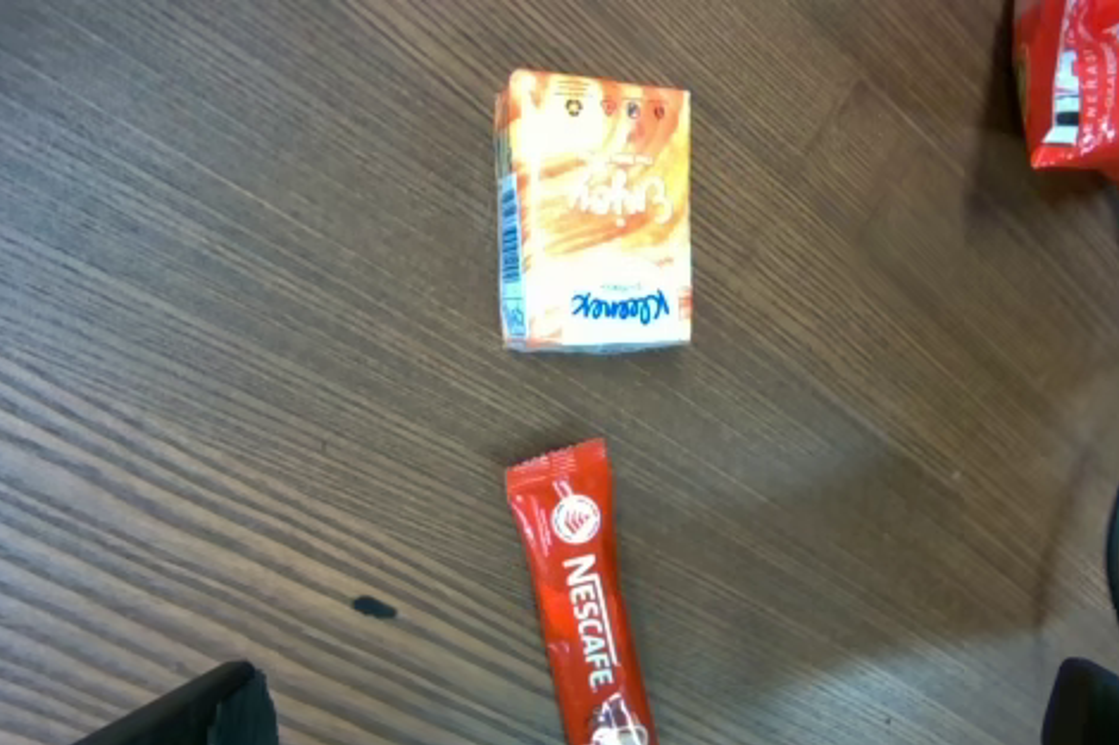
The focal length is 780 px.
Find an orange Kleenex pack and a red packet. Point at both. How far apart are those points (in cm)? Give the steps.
Orange Kleenex pack: pixel (594, 134), depth ≈ 21.2 cm
Red packet: pixel (555, 484), depth ≈ 23.9 cm
Gap across the image ≈ 9.9 cm
Depth gap = 23.9 − 21.2 = 2.7 cm
Distance = √(gap across the image² + depth gap²) = √(9.9² + 2.7²) = 10.3 cm
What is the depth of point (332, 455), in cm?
22.0
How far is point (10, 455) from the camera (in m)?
0.19
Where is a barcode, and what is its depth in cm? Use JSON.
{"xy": [513, 317], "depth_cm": 22.0}
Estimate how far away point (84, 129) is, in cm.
18.6
